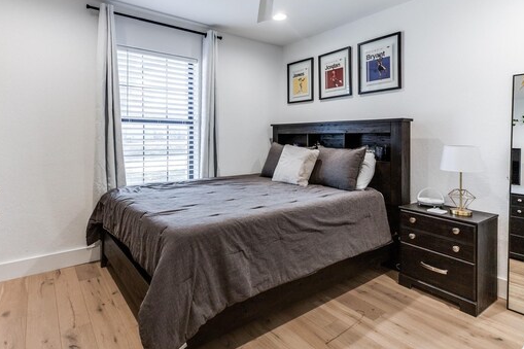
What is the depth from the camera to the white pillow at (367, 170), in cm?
286.5
